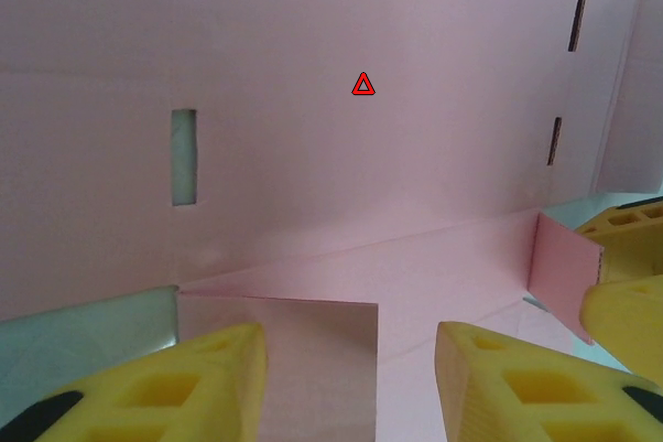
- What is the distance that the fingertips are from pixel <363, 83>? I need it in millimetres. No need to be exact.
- About 65 mm from pixel <363, 83>.
